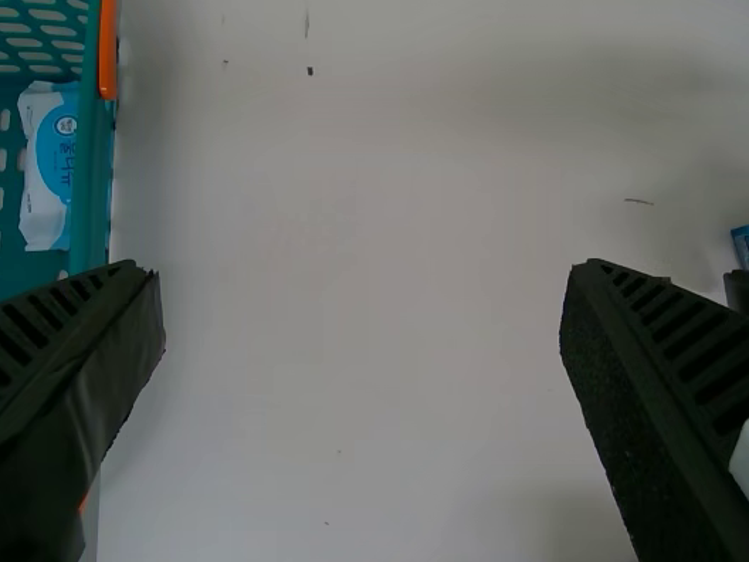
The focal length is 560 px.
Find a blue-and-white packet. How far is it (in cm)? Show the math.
Position in the image: (48, 107)
Edges: (48, 83), (48, 249)
Size in the image = 249 - 83 = 166 px
True size ≈ 14.1 cm
Depth = focal length × true size / size in the image = 560 × 14.1 / 166 = 47.6 cm
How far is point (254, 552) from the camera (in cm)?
32.8
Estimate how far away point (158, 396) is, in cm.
33.8
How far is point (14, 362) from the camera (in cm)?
7.9
